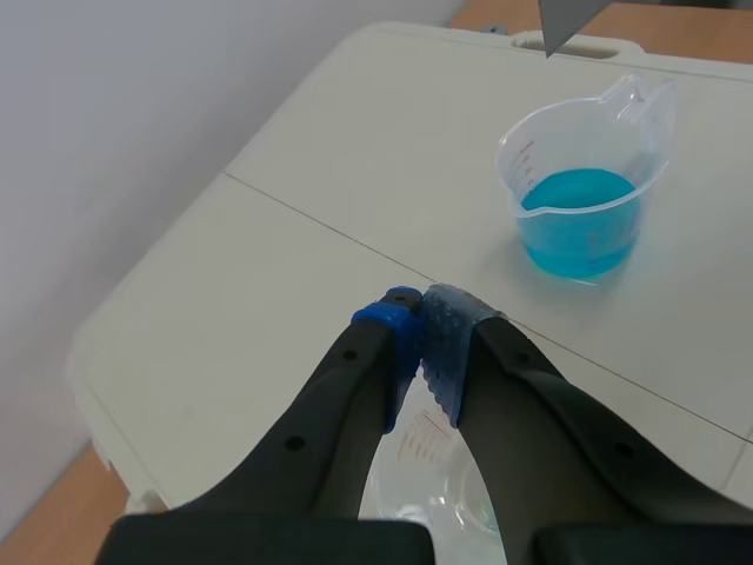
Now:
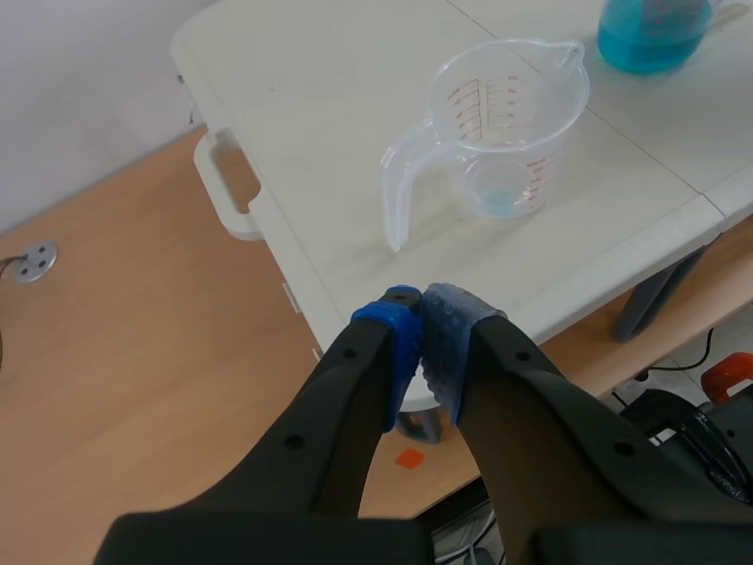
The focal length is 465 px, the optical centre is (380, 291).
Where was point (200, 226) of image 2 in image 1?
hidden
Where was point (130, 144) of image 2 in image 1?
[66, 442]
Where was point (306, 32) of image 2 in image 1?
[204, 319]
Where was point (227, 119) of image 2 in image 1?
[149, 475]
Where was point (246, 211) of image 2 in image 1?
out of view
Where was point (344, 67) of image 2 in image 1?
[258, 358]
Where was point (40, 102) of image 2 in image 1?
out of view
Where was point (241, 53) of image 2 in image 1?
[142, 369]
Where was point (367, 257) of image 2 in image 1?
out of view
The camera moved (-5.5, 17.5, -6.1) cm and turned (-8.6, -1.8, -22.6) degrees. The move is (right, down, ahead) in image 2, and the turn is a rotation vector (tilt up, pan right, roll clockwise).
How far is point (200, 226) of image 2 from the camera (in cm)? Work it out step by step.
Same point in image 1: hidden, so can't triangulate
Depth ~ 67.1 cm
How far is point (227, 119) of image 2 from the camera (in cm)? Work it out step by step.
Same point in image 1: (149, 475)
Lens distortion: small
Corrected for the turn = (149, 475) rotated by (8.6, 1.8, 22.6) degrees = (137, 304)
Shift in y = 304 - 119 = 185 px
Pixels from centre = 304 - 291 = 13 px
Depth = (focal length * move down - pixels from centre * move ahead) / shift = (465 * 17.5 - 13 * (-6.1)) / 185 = (8137.5 - (-79.3)) / 185 = 8216.8 / 185 = 44.4 cm
